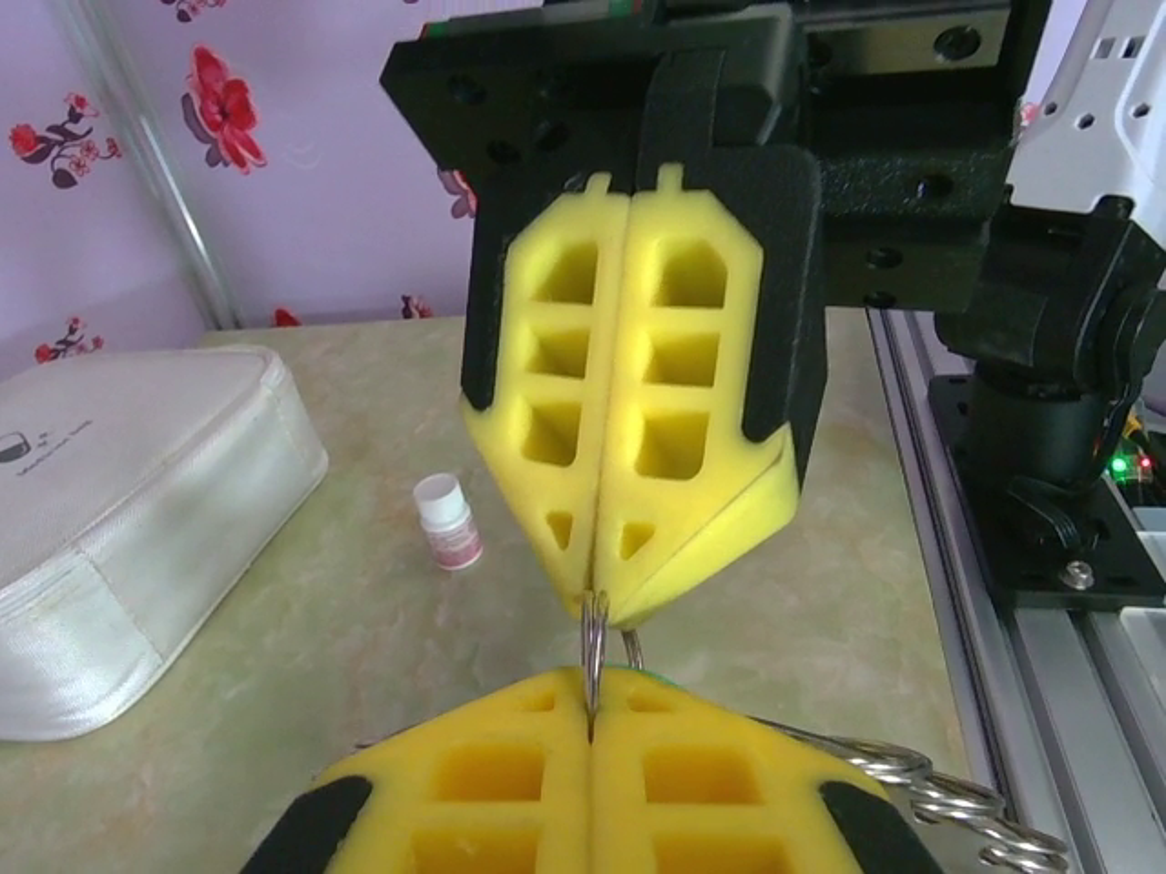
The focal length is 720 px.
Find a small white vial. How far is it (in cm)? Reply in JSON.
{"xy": [447, 519], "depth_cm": 39.3}
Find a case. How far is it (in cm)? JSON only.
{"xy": [155, 468], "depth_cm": 38.5}
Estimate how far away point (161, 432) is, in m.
0.414
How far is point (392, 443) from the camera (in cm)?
54.2
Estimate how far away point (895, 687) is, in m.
0.304
